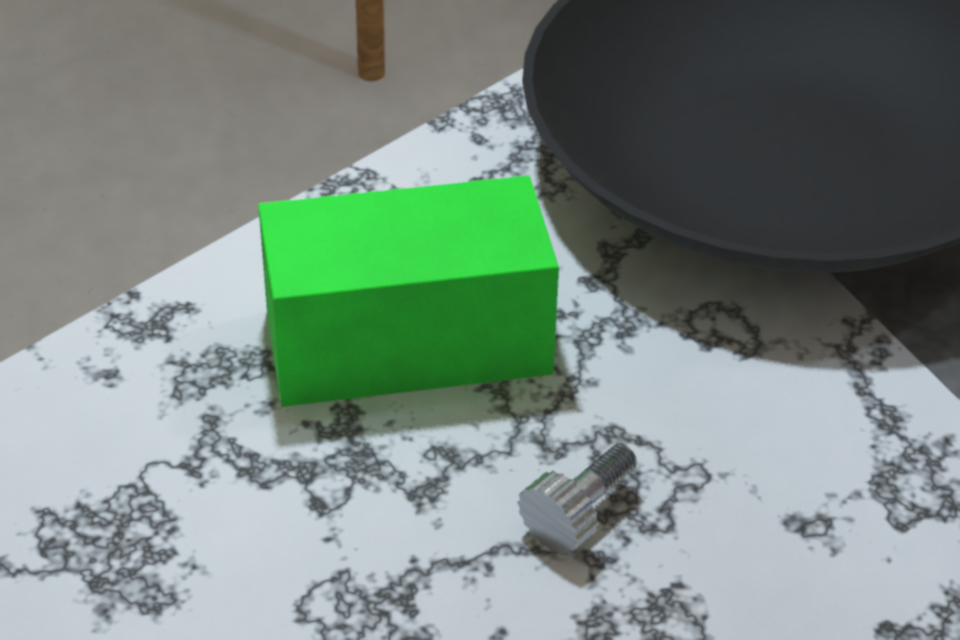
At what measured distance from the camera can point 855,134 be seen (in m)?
0.60

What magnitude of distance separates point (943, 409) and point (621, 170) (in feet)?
0.40

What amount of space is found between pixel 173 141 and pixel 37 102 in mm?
155

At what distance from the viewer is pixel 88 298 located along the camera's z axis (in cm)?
177.4

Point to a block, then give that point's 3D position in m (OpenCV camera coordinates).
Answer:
(408, 289), at (-0.018, -0.008, 0.497)

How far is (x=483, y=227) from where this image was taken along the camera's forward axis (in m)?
0.51

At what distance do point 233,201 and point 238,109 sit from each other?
0.14m

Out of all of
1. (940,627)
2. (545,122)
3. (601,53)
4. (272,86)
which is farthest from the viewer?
(272,86)

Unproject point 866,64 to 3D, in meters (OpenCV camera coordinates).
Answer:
(0.121, -0.080, 0.618)

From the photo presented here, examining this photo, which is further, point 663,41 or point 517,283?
point 663,41

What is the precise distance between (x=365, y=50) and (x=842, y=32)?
4.597 ft

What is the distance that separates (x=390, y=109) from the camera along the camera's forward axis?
198.5 cm

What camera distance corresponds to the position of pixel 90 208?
1866 millimetres

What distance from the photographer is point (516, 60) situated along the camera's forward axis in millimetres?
2049

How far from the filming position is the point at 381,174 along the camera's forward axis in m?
0.59

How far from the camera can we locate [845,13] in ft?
2.05

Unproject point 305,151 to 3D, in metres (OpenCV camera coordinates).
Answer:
(-0.170, -0.165, 1.933)

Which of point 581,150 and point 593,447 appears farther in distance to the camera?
point 581,150
